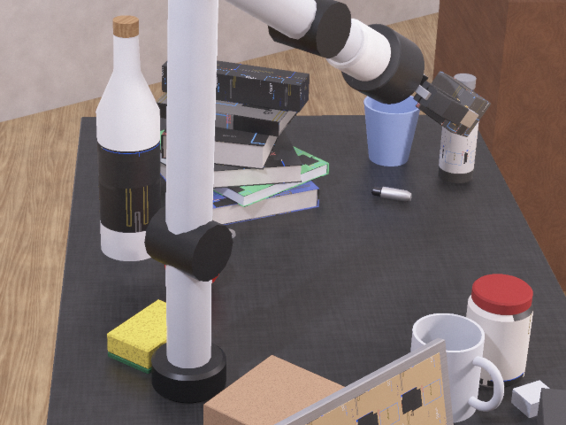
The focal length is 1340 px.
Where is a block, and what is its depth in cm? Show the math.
Position in the image: (528, 397)
Edge pixels: (513, 389), (538, 401)
Size in the image = √((538 − 513)² + (401 − 389)²) = 28 px
Real size ≈ 3.0 cm
Distance from the camera = focal length × real size ÷ size in the image = 1340 × 3.0 ÷ 28 = 143.6 cm
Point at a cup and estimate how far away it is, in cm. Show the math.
Position in the image: (390, 130)
Edge pixels: (366, 131), (414, 130)
Size in the image = √((414 − 366)² + (131 − 130)²) = 48 px
Real size ≈ 6.8 cm
Distance from the camera = focal length × real size ÷ size in the image = 1340 × 6.8 ÷ 48 = 189.8 cm
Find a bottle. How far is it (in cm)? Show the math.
Position in the image: (127, 150)
Edge pixels: (126, 15), (130, 260)
Size in the image = √((130 − 126)² + (260 − 15)²) = 245 px
Real size ≈ 30.6 cm
Distance from the camera = focal length × real size ÷ size in the image = 1340 × 30.6 ÷ 245 = 167.4 cm
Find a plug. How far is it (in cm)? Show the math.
Position in the image: (392, 194)
Edge pixels: (372, 190), (411, 197)
Size in the image = √((411 − 372)² + (197 − 190)²) = 40 px
Real size ≈ 5.3 cm
Distance from the camera = focal length × real size ÷ size in the image = 1340 × 5.3 ÷ 40 = 177.6 cm
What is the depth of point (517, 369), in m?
1.437
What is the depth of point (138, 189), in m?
1.621
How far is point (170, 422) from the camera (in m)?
1.374
